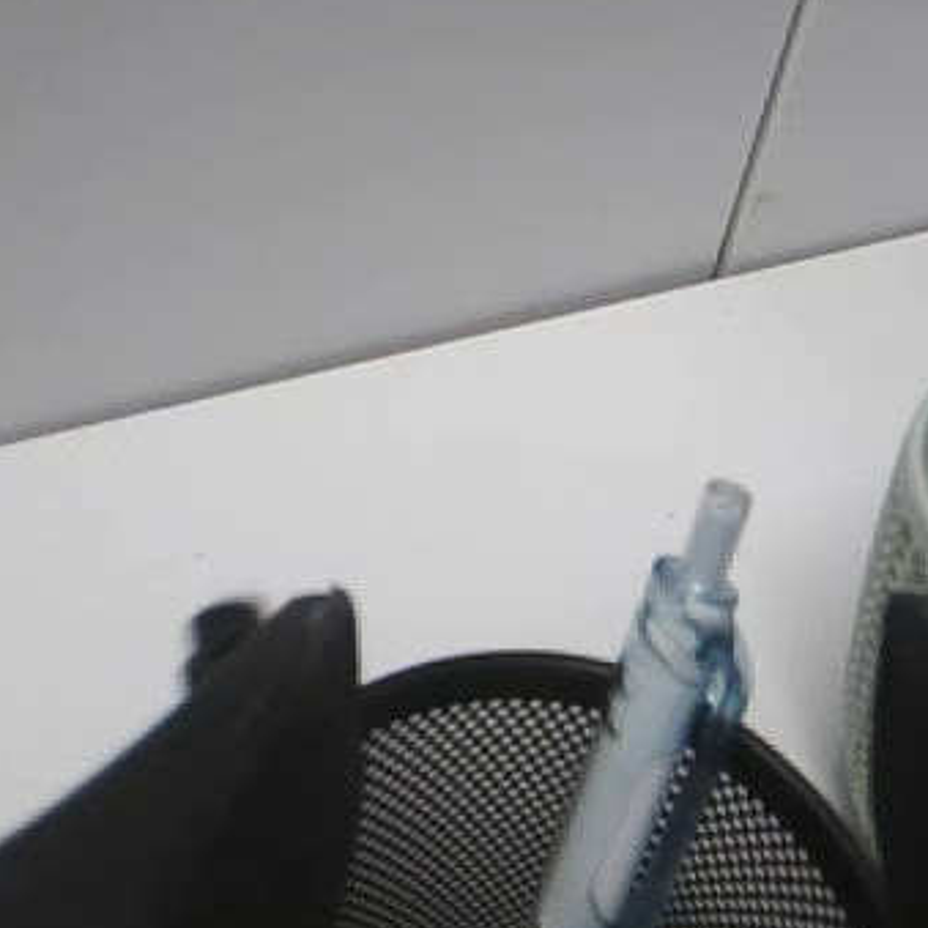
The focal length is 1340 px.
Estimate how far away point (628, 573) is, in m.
0.30
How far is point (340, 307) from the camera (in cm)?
32.6
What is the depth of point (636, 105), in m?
0.33
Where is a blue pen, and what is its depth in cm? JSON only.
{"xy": [655, 806], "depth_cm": 15.8}
